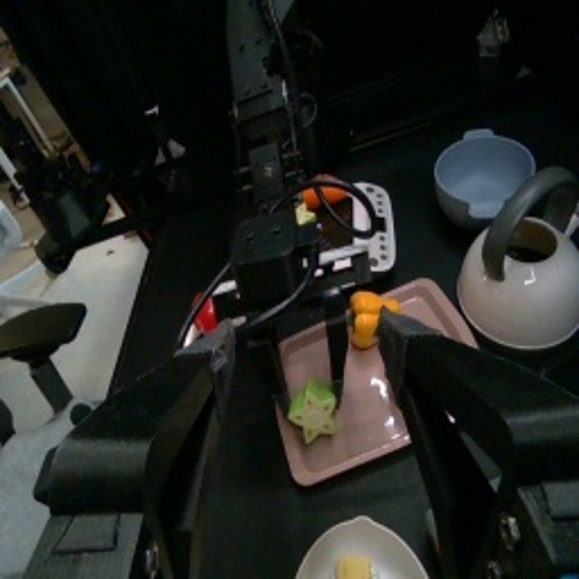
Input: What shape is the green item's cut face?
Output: A five-pointed star
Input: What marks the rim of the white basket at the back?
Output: Its white rim is dotted with small holes.
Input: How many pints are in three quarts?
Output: There are six pints in three quarts.
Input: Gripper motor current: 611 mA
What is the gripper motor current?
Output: The gripper motor current is 611 mA.
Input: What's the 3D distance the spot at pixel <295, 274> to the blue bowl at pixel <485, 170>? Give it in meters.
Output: 0.433
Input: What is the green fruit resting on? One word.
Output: Tray
